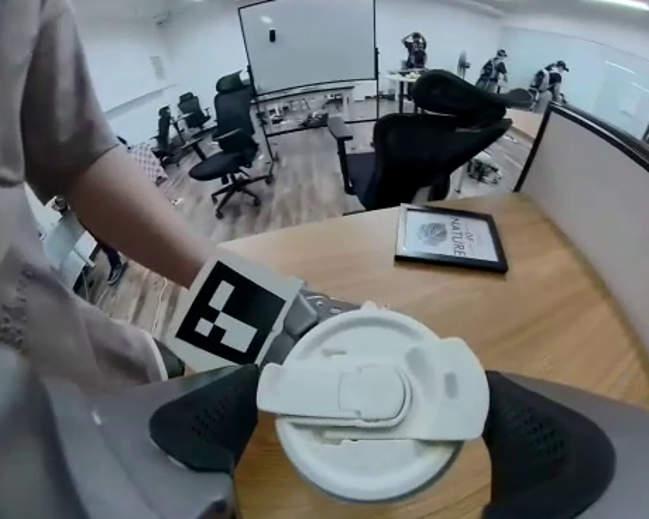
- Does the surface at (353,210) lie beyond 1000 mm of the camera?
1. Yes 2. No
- 1
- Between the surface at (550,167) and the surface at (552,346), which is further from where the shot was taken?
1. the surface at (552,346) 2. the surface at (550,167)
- 2
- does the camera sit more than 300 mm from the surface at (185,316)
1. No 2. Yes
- 1
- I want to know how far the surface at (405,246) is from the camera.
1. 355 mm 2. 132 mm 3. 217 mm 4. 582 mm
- 1
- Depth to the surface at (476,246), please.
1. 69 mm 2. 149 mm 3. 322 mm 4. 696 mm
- 3
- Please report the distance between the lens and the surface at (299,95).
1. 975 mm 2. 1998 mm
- 2
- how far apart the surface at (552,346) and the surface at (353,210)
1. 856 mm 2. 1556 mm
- 2
